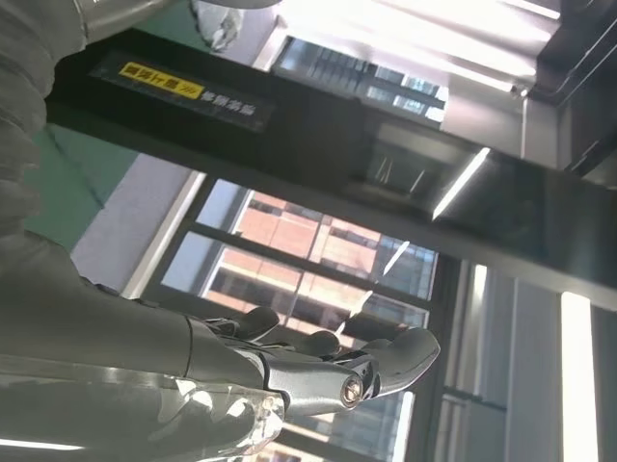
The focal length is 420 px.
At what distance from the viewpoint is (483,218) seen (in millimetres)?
422

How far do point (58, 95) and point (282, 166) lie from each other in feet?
0.777

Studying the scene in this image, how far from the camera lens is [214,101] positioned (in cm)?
44.5

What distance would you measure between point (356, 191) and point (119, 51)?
0.303 m

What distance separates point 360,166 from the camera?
430 mm

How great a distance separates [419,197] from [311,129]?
13.5cm

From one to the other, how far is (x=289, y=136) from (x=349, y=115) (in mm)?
74

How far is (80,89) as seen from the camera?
16.96 inches

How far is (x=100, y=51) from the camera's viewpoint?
0.458 m

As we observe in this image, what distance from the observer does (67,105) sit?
1.381ft

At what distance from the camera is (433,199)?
1.390ft

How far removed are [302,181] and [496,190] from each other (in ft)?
0.683

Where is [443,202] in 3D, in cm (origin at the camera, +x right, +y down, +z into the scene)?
(14.0, -2.9, 42.4)

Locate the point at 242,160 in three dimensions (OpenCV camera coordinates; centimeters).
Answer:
(-6.5, -7.0, 41.7)

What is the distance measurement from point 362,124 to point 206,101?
16.9 centimetres

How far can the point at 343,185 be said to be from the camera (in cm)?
41.6

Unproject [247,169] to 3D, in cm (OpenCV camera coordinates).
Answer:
(-6.0, -6.1, 41.6)

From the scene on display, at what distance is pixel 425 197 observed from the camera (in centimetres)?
42.3
